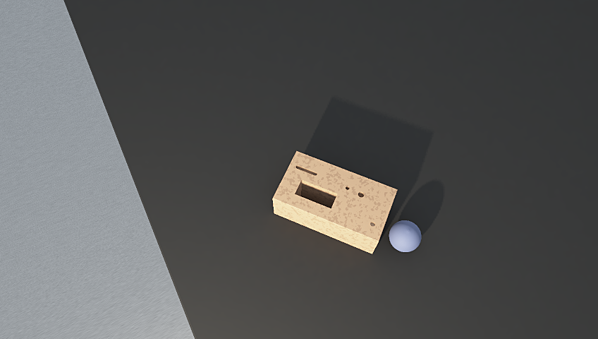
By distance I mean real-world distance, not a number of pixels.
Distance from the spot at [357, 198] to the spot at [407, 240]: 0.069 m
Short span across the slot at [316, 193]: 0.019 m
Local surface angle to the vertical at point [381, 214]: 90 degrees
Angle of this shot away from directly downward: 28 degrees
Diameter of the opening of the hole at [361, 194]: 0.007 m
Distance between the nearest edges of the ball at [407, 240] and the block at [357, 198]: 0.009 m
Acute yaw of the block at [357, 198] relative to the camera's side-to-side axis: 24 degrees
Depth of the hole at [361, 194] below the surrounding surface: 0.007 m
